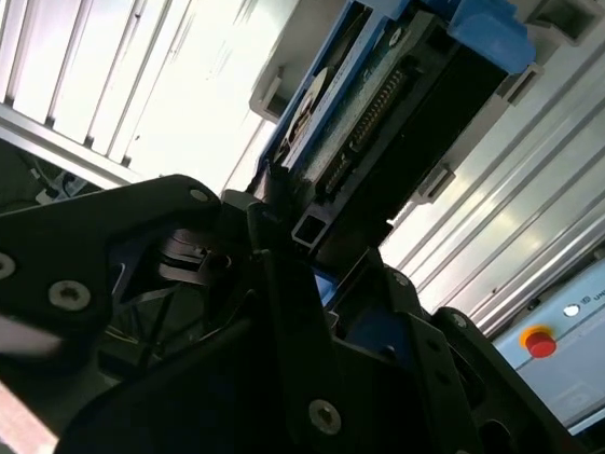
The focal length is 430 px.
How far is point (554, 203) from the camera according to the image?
46.0 centimetres

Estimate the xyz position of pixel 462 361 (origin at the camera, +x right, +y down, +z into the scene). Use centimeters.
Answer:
(4.0, 3.4, 10.8)

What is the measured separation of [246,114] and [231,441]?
1.240 feet

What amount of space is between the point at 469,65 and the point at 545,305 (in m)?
0.462

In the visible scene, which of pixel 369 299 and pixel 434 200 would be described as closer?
pixel 369 299

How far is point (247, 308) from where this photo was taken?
9.1 centimetres

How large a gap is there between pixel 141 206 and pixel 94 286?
28 mm

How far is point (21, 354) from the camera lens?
6.2cm

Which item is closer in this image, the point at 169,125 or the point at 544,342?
the point at 169,125

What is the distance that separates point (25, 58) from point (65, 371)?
16.69 inches

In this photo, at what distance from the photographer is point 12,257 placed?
6.7 centimetres

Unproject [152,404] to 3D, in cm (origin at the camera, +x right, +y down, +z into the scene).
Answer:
(-2.2, 2.6, 6.1)

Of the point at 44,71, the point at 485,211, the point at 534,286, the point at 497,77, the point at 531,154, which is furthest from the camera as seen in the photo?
the point at 534,286

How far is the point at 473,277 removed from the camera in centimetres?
51.1

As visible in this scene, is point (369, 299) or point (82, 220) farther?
point (369, 299)

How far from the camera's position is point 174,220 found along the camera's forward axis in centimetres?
9.8

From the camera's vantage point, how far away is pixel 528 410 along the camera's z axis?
97mm

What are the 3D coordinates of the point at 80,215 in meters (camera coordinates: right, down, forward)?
(-0.044, -0.002, 0.083)

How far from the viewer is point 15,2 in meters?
0.358

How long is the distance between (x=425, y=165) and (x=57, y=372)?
10.0 cm

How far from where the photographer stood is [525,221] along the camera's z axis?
0.472 m

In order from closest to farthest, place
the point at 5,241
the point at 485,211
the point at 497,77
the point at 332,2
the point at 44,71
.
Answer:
the point at 5,241, the point at 497,77, the point at 332,2, the point at 44,71, the point at 485,211
